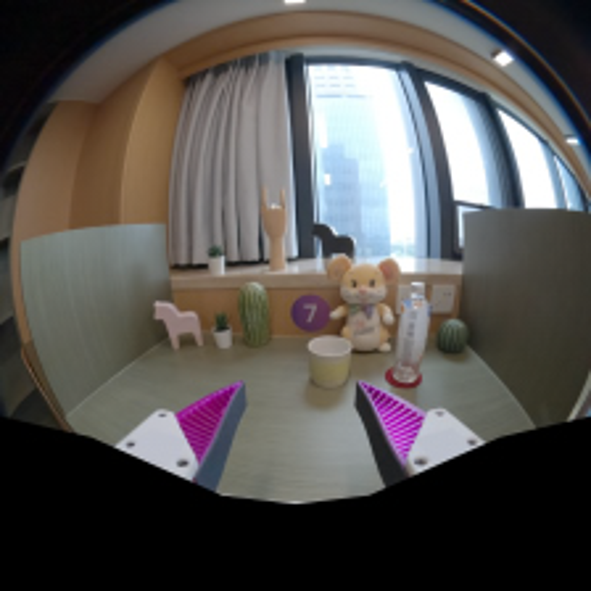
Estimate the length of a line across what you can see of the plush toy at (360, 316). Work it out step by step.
True span ~ 21.8 cm
Opposite edges: (359, 349), (364, 265)
Span in the image = sqrt((364 - 359)**2 + (349 - 265)**2) = 84 px
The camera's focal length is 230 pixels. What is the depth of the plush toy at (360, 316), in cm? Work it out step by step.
Distance from the camera = focal length * true span / span in the image = 230 * 21.8 / 84 = 59.7 cm
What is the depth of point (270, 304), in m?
0.71
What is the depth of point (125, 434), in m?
0.27
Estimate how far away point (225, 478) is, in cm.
23.5
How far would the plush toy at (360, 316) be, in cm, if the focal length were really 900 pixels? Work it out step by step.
Distance from the camera = focal length * true span / span in the image = 900 * 21.8 / 84 = 233.6 cm
